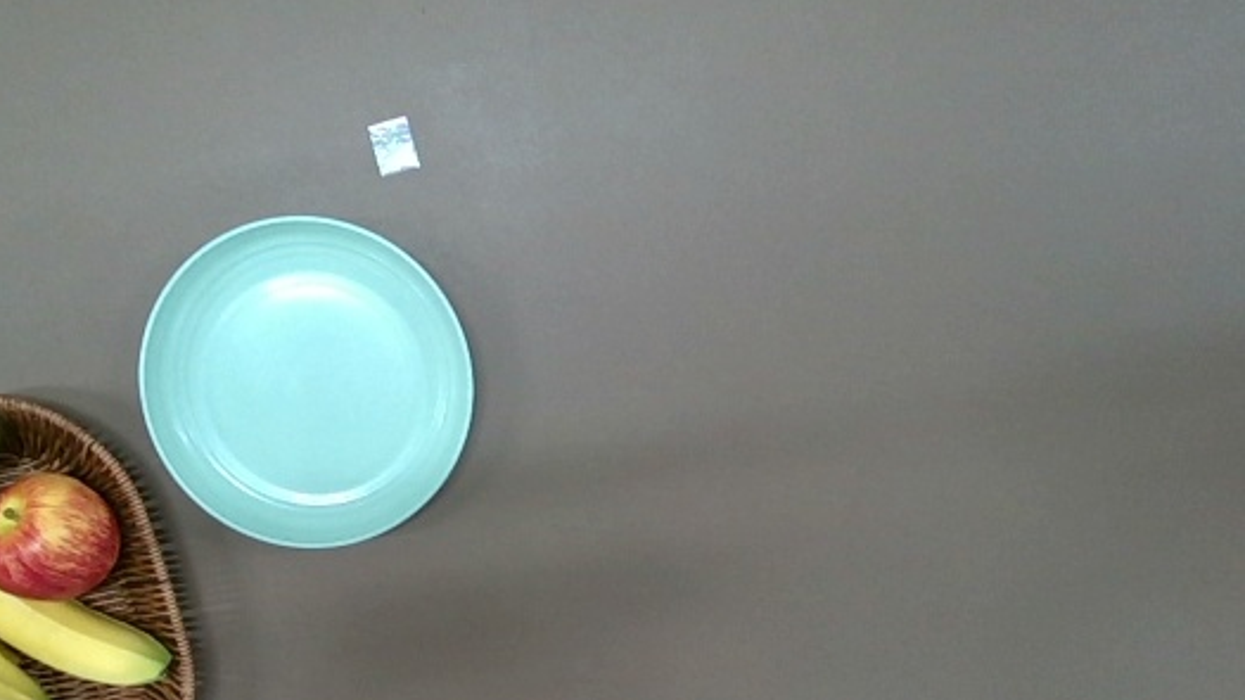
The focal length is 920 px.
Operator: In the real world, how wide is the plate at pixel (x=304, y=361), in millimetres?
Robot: 198 mm
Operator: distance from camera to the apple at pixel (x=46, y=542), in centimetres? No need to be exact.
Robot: 51 cm
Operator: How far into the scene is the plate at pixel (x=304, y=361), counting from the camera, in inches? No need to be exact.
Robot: 22 in
